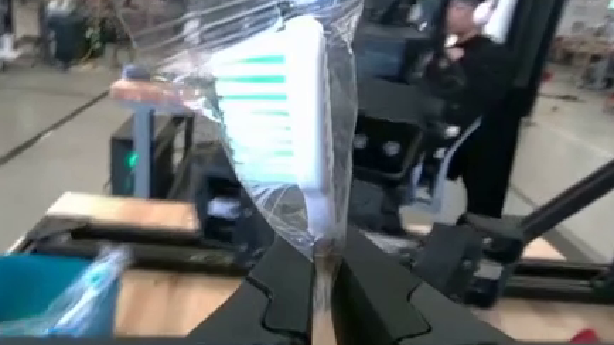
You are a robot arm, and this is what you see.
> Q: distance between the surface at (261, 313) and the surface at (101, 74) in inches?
218.4
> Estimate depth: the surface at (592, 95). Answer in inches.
185.1
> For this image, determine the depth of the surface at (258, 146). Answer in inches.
3.5
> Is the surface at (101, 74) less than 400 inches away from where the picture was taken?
Yes
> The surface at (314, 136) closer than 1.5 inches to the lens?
No
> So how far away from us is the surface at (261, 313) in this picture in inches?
2.6
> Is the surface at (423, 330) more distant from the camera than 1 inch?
Yes
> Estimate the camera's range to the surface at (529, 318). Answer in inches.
21.7
